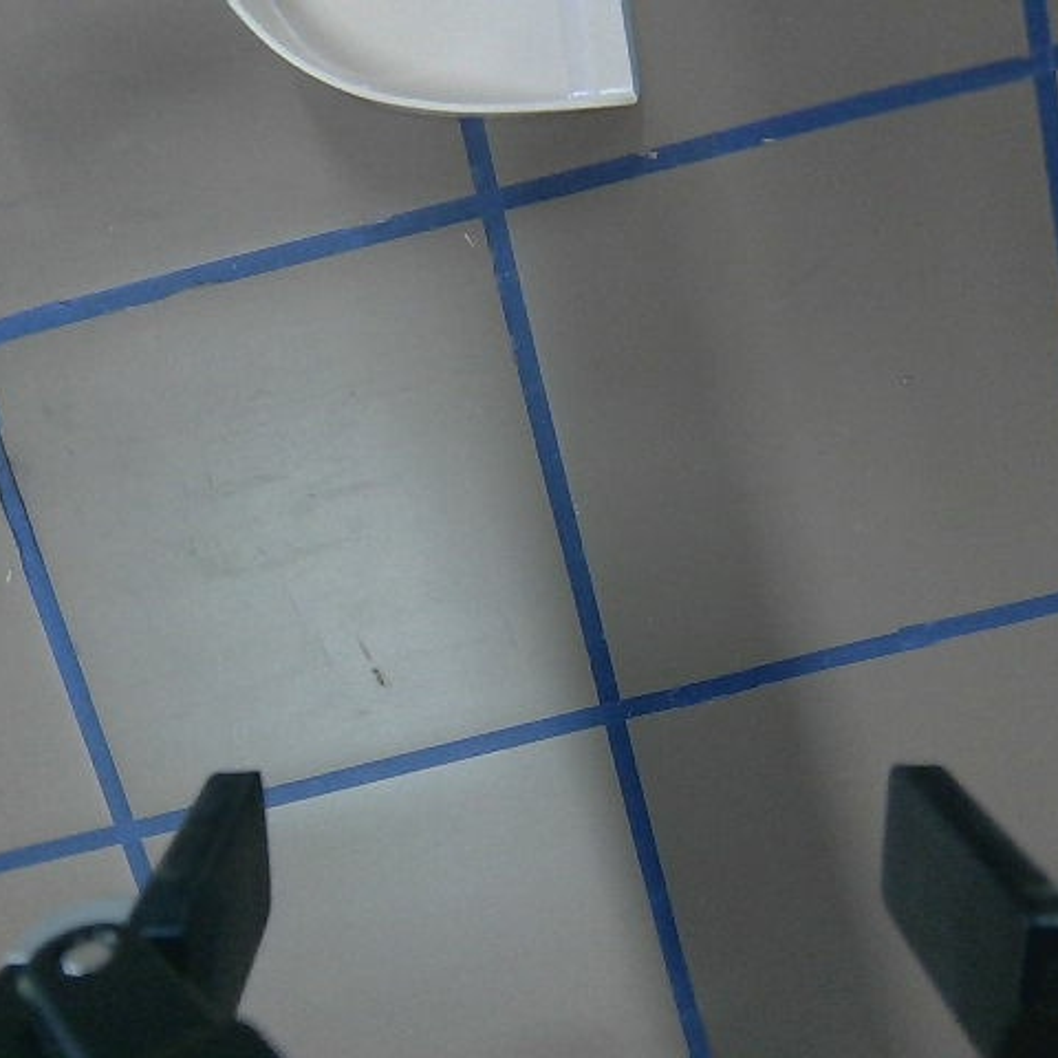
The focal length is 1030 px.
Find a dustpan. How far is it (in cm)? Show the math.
Position in the image: (441, 56)
Endpoints: (285, 57), (631, 57)
Size in pixels = 631 - 285 = 346 px
Actual size ≈ 14.2 cm
Depth = focal length * actual size / size in pixels = 1030 * 14.2 / 346 = 42.3 cm
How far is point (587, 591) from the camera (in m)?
0.47
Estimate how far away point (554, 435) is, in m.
0.46
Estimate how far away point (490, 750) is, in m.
0.49
